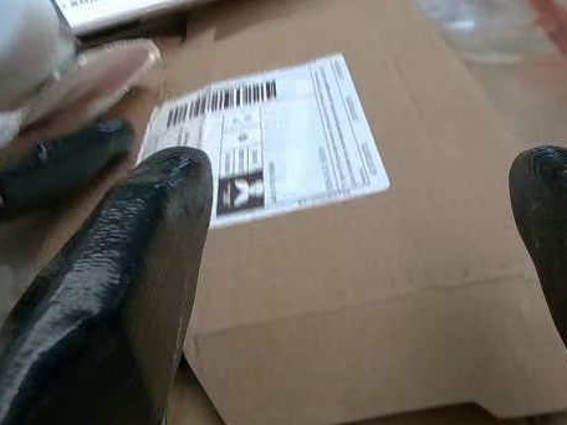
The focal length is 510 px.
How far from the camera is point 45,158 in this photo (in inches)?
6.81

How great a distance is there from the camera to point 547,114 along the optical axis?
184 millimetres

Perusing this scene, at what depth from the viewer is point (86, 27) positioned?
10.51 inches

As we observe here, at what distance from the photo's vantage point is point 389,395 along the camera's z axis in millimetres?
109

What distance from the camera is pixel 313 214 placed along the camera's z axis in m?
0.152

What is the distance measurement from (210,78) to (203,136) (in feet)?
0.162

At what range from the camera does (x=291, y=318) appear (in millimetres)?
127

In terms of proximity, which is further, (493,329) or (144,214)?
(493,329)

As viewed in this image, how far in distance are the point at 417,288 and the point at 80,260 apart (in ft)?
0.284

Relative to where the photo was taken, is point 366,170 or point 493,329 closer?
point 493,329

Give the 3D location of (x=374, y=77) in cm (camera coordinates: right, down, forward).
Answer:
(3.7, -5.5, 20.5)

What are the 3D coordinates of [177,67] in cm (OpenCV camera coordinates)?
(-5.5, -7.5, 25.7)

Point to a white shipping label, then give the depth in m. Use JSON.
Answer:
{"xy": [260, 141], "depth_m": 0.188}

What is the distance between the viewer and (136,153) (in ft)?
0.666

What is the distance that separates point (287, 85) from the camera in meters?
0.215

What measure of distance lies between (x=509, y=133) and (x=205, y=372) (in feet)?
0.387

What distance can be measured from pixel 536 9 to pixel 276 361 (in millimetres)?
233

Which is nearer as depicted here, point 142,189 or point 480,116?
point 142,189
